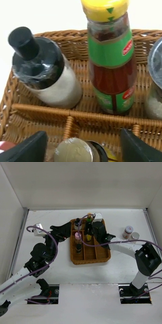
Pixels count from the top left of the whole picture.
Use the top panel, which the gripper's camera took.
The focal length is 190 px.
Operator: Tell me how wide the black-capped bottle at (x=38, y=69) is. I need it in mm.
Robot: Maybe 56 mm.
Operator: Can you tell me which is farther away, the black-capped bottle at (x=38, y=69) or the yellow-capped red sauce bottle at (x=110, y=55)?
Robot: The black-capped bottle is further away.
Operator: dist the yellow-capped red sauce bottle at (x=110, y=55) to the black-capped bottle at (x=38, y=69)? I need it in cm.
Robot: About 8.6 cm apart.
